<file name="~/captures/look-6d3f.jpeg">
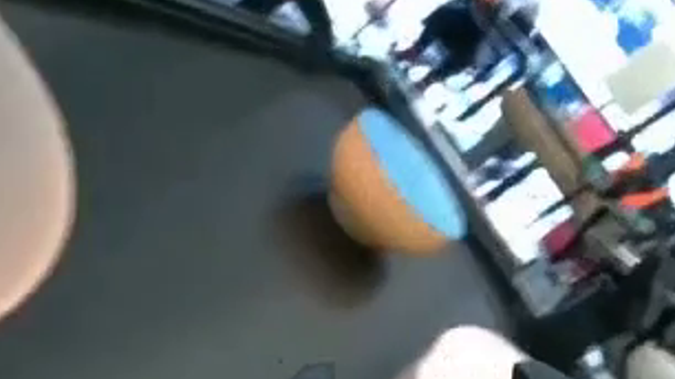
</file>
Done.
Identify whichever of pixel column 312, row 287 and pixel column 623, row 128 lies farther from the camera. Pixel column 623, row 128
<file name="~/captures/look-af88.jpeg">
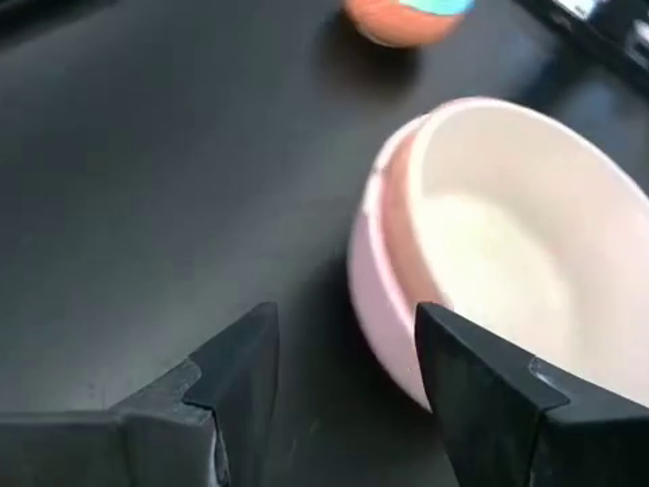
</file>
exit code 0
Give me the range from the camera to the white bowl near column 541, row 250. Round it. ~27 cm
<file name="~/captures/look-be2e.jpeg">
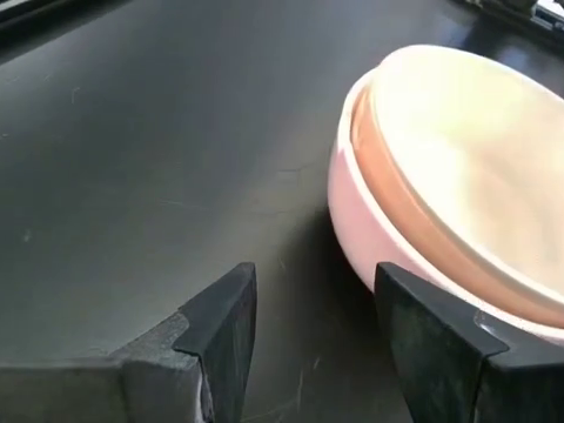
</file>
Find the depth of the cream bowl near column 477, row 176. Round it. ~26 cm
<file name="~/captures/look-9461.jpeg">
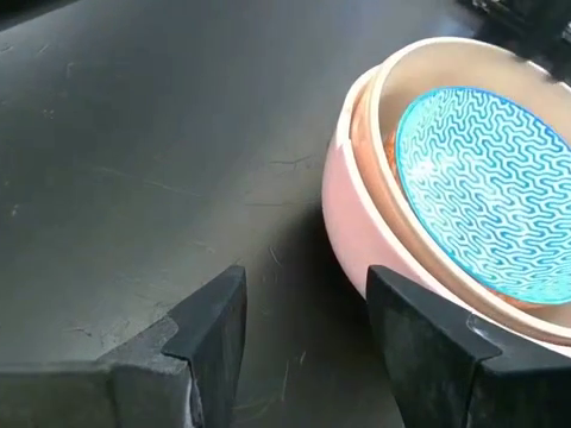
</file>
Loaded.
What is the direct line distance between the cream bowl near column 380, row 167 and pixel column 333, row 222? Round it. ~4 cm
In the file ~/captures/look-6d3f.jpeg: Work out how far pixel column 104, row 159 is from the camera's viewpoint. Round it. ~36 cm
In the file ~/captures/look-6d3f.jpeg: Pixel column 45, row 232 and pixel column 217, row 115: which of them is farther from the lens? Pixel column 217, row 115
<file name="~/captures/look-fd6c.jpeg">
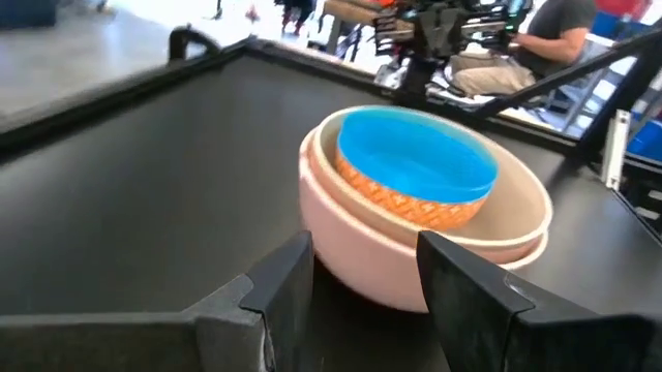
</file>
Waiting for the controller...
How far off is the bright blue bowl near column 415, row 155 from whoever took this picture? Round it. ~30 cm
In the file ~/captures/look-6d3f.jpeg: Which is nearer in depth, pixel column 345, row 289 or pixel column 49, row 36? Pixel column 49, row 36
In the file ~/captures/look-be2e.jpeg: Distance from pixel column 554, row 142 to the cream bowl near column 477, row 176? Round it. ~5 cm
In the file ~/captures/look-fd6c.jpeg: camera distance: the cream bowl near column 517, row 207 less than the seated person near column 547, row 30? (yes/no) Yes
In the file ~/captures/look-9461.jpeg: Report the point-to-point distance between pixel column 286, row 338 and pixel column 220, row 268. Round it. ~6 cm
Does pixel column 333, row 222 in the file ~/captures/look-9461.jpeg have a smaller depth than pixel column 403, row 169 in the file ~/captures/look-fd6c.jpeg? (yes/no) Yes
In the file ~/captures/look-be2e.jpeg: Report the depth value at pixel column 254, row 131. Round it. ~30 cm
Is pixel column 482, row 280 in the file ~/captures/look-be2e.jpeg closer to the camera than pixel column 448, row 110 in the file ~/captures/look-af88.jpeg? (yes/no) Yes
